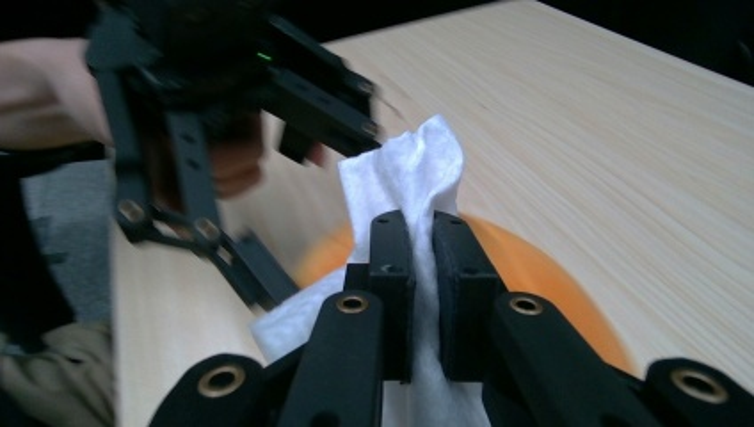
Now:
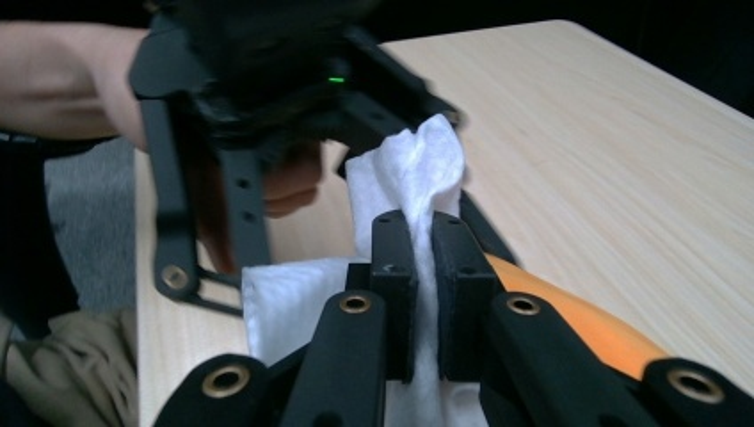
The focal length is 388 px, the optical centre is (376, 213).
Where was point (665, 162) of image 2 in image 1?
[622, 119]
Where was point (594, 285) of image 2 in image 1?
[551, 239]
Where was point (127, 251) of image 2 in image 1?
hidden
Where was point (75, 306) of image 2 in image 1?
[70, 321]
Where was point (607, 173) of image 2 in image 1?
[564, 135]
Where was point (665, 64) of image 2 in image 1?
[643, 33]
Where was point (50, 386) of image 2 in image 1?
[43, 390]
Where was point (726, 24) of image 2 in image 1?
out of view
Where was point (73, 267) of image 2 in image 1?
[80, 295]
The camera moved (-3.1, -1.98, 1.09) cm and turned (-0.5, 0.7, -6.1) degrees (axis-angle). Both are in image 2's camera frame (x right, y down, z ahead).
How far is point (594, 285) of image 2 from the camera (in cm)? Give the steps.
In image 1: (551, 239)
Lens distortion: small
Without the rotation = (551, 239) rotated by (0.5, -0.7, 6.1) degrees = (542, 254)
Disparity in x = 542 - 594 = -52 px
Pixels from centre = 542 - 376 = 166 px
Depth = (focal length * move right - pixels from centre * move ahead) / disparity = (388 * (-3.1) - 166 * 1.09) / (-52) = (-1202.8 - 180.94) / (-52) = -1383.74 / (-52) = 26.6 cm
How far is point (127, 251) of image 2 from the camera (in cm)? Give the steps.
In image 1: hidden, so can't triangulate
Depth by eye ≈ 106.3 cm
